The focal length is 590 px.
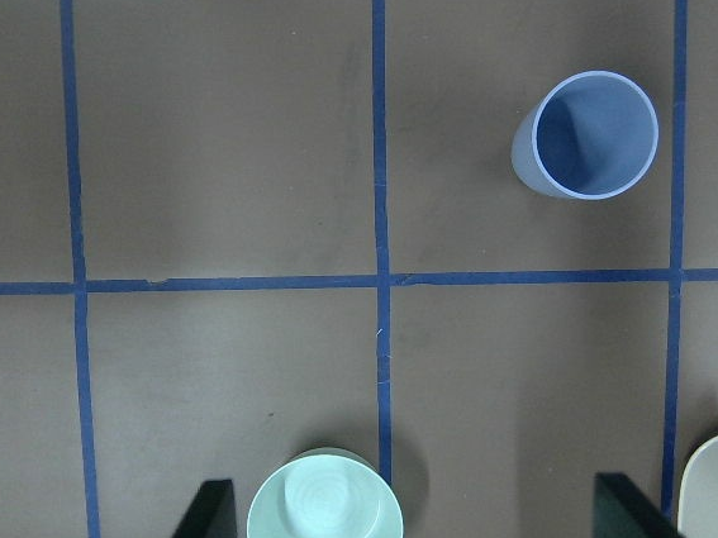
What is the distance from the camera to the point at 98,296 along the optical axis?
47.5cm

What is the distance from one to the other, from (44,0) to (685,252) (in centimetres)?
53.9

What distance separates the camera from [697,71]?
45.7 centimetres

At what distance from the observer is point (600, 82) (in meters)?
0.37

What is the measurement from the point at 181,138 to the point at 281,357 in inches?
7.49

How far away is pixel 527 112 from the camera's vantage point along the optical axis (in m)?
0.46

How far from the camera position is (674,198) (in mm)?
465

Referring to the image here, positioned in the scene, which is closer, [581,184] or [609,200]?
[581,184]

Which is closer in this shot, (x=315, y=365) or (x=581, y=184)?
(x=581, y=184)

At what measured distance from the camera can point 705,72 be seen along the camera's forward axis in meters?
0.46

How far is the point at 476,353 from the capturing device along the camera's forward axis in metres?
0.48

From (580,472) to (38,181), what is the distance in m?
0.50

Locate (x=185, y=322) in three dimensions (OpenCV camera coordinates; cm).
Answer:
(-14.0, 4.3, 47.6)

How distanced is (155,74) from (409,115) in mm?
200

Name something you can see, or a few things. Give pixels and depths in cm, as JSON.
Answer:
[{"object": "mint-green bowl", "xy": [326, 518], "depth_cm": 48.6}]

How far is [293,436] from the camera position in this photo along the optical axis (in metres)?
0.48

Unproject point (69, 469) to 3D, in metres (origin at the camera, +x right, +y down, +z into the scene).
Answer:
(-0.240, 0.166, 0.487)
